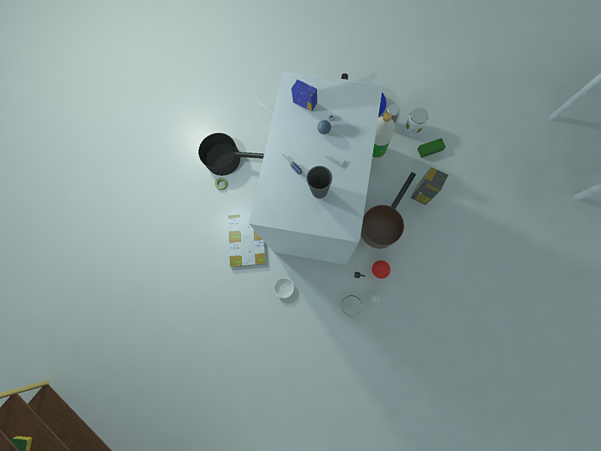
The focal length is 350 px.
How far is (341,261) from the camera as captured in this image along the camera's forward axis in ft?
4.61

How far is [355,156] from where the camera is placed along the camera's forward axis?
1.03 metres

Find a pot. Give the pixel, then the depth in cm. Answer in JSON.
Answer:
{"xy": [221, 154], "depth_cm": 163.1}

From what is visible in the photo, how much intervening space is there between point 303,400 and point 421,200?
3.130 ft

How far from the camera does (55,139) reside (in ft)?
5.60

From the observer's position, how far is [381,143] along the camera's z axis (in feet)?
4.63

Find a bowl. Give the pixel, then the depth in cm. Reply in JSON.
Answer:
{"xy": [283, 287], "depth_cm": 147.4}

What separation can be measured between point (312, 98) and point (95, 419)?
1488 mm

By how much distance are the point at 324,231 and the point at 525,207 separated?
3.410 ft

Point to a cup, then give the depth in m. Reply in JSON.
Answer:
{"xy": [319, 181], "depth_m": 1.001}

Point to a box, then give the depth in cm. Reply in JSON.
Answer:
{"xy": [431, 147], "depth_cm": 154.0}

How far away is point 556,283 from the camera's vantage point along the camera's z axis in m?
1.42

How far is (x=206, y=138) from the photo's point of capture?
156.4cm

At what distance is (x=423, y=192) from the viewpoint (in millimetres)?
1416

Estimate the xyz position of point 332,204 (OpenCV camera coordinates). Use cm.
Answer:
(9.2, -6.2, 100.0)

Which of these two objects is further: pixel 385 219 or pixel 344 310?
pixel 385 219

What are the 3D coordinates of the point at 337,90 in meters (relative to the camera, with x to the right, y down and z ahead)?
(0.116, -0.419, 1.083)

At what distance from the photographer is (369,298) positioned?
55.79 inches

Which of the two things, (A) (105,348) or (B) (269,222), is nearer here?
(B) (269,222)

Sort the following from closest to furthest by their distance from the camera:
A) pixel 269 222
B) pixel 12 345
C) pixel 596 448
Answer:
1. pixel 269 222
2. pixel 596 448
3. pixel 12 345

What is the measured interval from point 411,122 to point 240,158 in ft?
2.55
